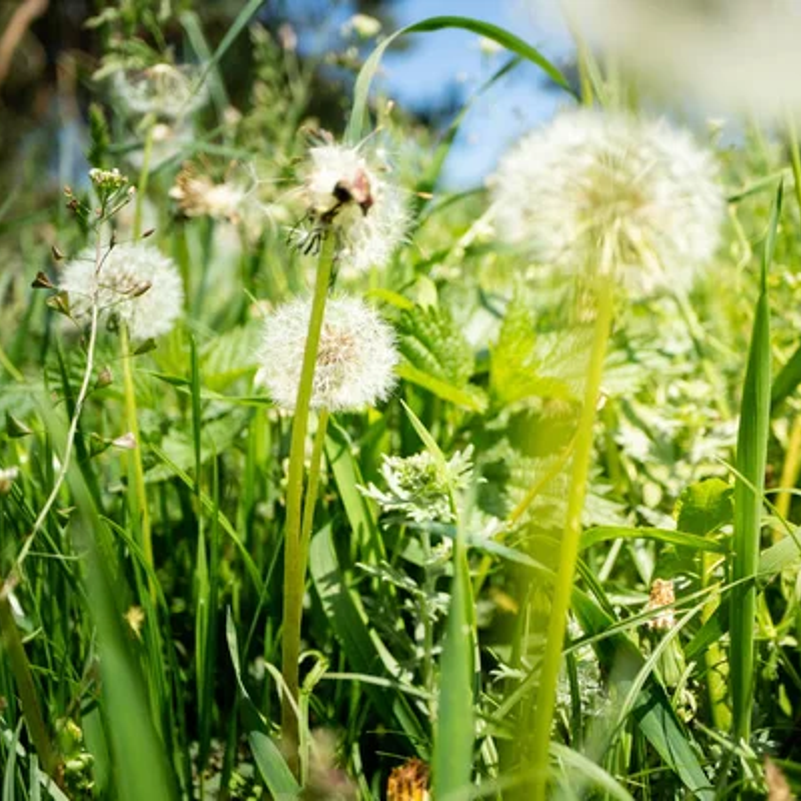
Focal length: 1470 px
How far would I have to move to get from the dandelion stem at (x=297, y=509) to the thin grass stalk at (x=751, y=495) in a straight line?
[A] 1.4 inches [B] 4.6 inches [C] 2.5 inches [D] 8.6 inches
[B] 4.6 inches
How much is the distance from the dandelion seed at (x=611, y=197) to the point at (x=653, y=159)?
0.6 inches
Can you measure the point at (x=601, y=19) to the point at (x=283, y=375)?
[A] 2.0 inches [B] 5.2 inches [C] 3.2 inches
[B] 5.2 inches
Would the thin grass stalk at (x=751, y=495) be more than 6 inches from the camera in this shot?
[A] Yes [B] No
[A] Yes
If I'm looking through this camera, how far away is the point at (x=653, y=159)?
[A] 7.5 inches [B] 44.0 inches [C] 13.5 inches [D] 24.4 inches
[C] 13.5 inches
